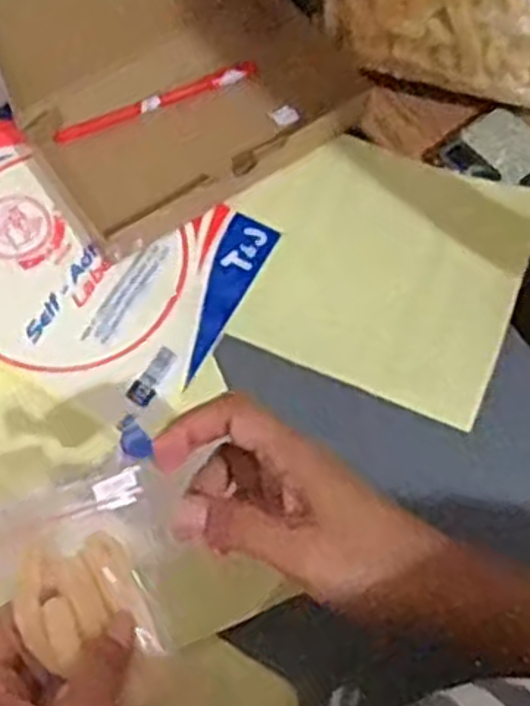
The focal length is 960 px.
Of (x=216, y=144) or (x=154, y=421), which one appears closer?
(x=154, y=421)

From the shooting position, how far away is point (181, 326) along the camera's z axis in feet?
1.896

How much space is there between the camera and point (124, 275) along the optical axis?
0.586 metres

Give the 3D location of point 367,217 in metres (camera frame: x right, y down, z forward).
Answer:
(0.066, -0.088, 0.619)

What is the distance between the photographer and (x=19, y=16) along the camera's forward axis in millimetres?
553

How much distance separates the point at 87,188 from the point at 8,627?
0.942ft

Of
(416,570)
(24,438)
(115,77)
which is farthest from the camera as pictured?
(115,77)

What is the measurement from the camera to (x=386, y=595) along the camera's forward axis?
398 millimetres

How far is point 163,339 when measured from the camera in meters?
0.574

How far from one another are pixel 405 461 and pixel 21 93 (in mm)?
323

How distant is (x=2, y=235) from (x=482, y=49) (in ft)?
1.058

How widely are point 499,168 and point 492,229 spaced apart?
0.083 metres

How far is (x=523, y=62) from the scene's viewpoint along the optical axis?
61.2 centimetres

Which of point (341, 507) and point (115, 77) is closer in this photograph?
point (341, 507)

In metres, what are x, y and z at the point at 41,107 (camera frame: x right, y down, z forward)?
(-0.141, -0.155, 0.589)

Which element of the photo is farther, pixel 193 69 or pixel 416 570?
pixel 193 69

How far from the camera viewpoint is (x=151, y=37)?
0.612 m

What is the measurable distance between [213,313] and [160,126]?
133mm

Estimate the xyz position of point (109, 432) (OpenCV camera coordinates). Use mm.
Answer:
(-90, 45, 550)

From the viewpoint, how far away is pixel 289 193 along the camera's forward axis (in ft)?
2.003

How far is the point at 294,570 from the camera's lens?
1.319 ft

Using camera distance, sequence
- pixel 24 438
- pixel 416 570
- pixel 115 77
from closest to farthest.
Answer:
pixel 416 570 < pixel 24 438 < pixel 115 77

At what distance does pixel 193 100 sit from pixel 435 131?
0.175 meters
